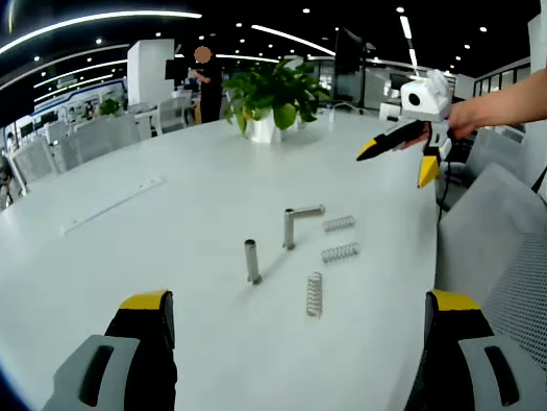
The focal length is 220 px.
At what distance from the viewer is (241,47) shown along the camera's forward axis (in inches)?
209.61

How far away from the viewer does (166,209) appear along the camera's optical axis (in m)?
0.388

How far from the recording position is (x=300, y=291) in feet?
0.767

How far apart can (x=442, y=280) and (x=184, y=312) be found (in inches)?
13.52

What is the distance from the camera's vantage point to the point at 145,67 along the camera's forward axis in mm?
4199

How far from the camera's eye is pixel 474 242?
0.213 meters

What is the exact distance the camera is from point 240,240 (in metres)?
0.313

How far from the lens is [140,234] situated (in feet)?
1.047

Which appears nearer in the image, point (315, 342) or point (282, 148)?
point (315, 342)

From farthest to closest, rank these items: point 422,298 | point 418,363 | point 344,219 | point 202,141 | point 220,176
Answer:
point 202,141, point 220,176, point 344,219, point 422,298, point 418,363

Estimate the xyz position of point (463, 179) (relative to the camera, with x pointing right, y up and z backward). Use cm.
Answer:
(138.3, 18.1, -116.5)

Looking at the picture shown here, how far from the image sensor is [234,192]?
0.441m

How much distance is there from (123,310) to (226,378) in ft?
0.425

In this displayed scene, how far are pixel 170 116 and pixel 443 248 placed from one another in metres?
3.386

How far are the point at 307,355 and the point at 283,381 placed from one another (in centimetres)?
3.5

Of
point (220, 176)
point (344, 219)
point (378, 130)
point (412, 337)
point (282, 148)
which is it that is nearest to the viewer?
point (412, 337)

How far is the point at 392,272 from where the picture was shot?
24.6 centimetres

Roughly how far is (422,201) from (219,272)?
0.425 meters

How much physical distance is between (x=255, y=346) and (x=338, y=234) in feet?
0.679

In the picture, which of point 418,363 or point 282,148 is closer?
point 418,363

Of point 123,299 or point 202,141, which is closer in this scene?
point 123,299

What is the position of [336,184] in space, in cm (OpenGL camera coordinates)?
(13.8, 4.7, -47.2)

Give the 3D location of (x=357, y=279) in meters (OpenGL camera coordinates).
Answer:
(0.101, -0.090, -0.243)
